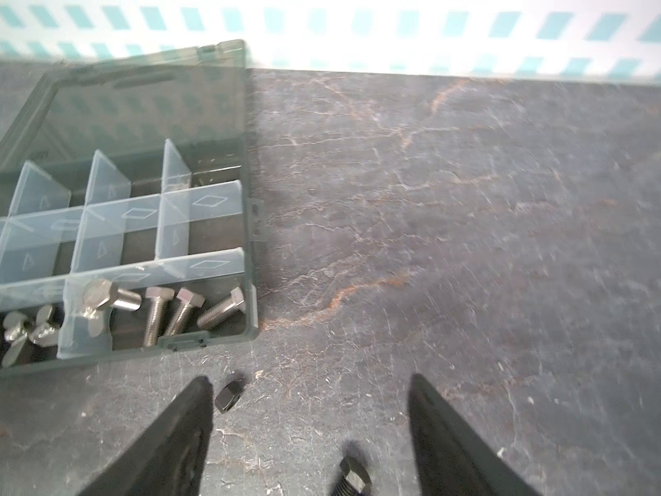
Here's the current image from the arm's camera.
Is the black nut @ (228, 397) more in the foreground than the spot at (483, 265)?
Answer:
yes
